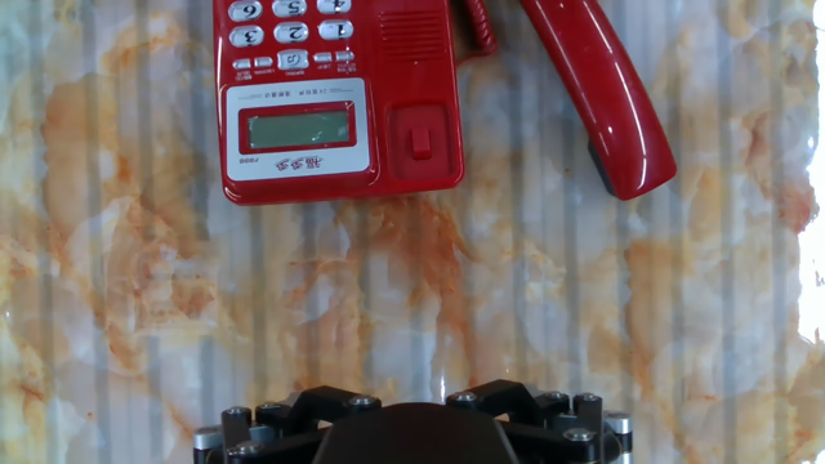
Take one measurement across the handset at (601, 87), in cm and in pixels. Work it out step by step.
Actual size ≈ 4.8 cm
Opposite edges: (572, 101), (635, 72)
Apparent size = √((635 − 572)² + (101 − 72)²) = 69 px
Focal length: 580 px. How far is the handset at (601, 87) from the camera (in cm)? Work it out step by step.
Distance from the camera = focal length × actual size ÷ apparent size = 580 × 4.8 ÷ 69 = 40.3 cm
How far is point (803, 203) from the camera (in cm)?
44.5
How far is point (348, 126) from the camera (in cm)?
38.1
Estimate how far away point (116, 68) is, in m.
0.43
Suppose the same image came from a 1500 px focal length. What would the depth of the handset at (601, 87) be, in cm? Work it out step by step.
Distance from the camera = focal length × actual size ÷ apparent size = 1500 × 4.8 ÷ 69 = 104.3 cm
